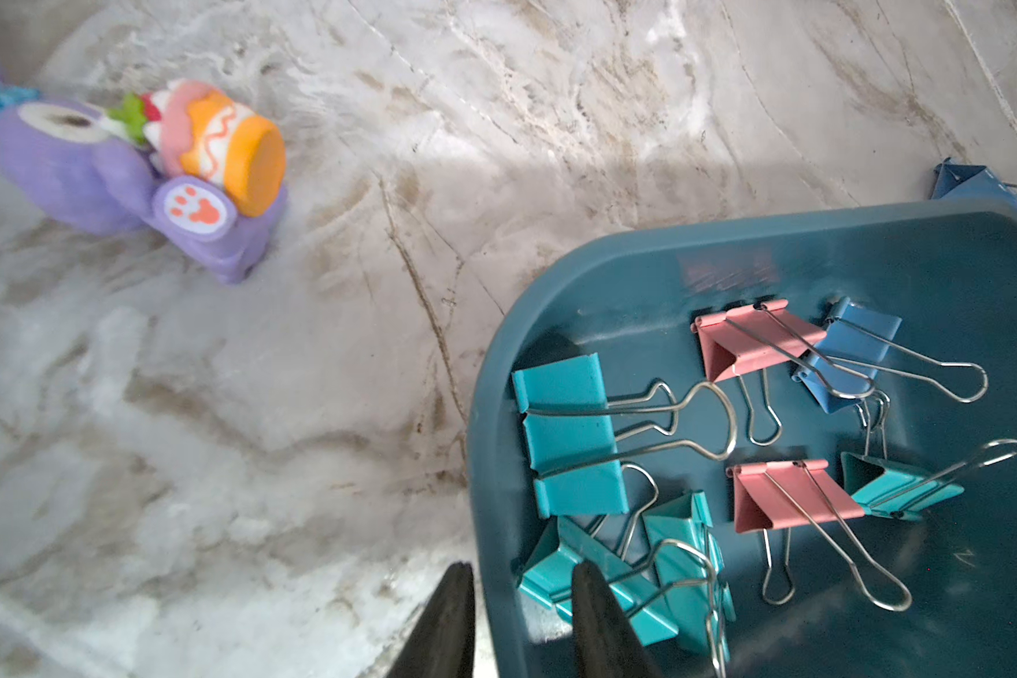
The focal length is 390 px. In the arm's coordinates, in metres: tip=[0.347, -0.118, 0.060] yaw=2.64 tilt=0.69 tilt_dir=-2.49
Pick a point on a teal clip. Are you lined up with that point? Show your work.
Teal clip: pixel (564, 547)
Where the gripper would land if it went straight down: (485, 528)
Offset right in the image ≈ 0.022 m
Offset up in the image ≈ -0.003 m
Image right, in the arm's axes = (cos(yaw), sin(yaw)) = (cos(2.64), sin(2.64)) = (-0.877, 0.481)
Image up, in the arm's axes = (-sin(yaw), cos(yaw)) = (-0.481, -0.877)
Move = offset right × image right + offset up × image up = 0.022 × (-0.877, 0.481) + (-0.003) × (-0.481, -0.877) = (-0.018, 0.013) m
Goal = tip + move = (0.347, -0.118) + (-0.018, 0.013) = (0.329, -0.105) m
Length of the move = √((-0.018)² + 0.013²) = 0.022 m
Lined up (within 0.02 m)? 0.022 ≥ 0.02, so no
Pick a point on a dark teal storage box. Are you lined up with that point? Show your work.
Dark teal storage box: pixel (953, 266)
Where the gripper would land if it went straight down: (485, 528)
Offset right in the image ≈ 0.186 m
Offset up in the image ≈ 0.094 m
Image right, in the arm's axes = (cos(yaw), sin(yaw)) = (cos(2.64), sin(2.64)) = (-0.877, 0.481)
Image up, in the arm's axes = (-sin(yaw), cos(yaw)) = (-0.481, -0.877)
Move = offset right × image right + offset up × image up = 0.186 × (-0.877, 0.481) + 0.094 × (-0.481, -0.877) = (-0.208, 0.007) m
Goal = tip + move = (0.347, -0.118) + (-0.208, 0.007) = (0.139, -0.111) m
Length of the move = √((-0.208)² + 0.007²) = 0.208 m
Lined up (within 0.02 m)? 0.208 ≥ 0.02, so no
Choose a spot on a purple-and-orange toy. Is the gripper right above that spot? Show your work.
Purple-and-orange toy: pixel (174, 162)
Where the gripper would land if it went straight down: (485, 528)
Offset right in the image ≈ -0.085 m
Offset up in the image ≈ 0.094 m
Image right, in the arm's axes = (cos(yaw), sin(yaw)) = (cos(2.64), sin(2.64)) = (-0.877, 0.481)
Image up, in the arm's axes = (-sin(yaw), cos(yaw)) = (-0.481, -0.877)
Move = offset right × image right + offset up × image up = -0.085 × (-0.877, 0.481) + 0.094 × (-0.481, -0.877) = (0.029, -0.123) m
Goal = tip + move = (0.347, -0.118) + (0.029, -0.123) = (0.376, -0.241) m
Length of the move = √(0.029² + (-0.123)²) = 0.126 m
Lined up (within 0.02 m)? 0.126 ≥ 0.02, so no
